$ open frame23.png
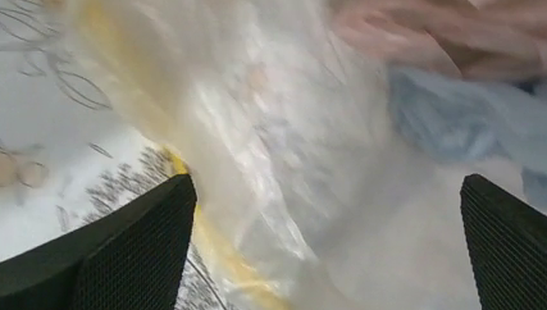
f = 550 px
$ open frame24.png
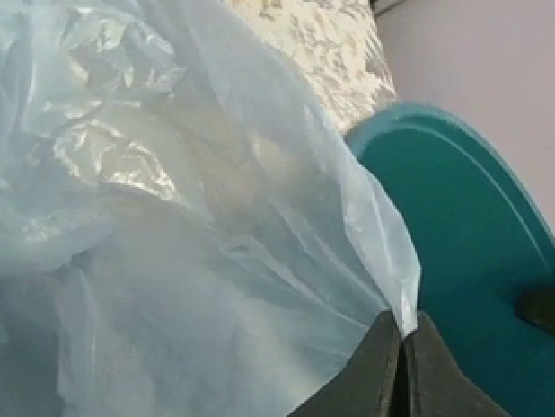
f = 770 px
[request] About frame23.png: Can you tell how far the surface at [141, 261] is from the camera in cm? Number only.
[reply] 11.5
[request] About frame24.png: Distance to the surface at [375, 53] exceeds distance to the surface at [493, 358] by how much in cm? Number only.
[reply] 54.5
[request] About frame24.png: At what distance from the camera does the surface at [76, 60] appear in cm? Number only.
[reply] 18.9
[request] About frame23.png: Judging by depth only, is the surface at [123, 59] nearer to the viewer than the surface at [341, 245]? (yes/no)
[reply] Yes.
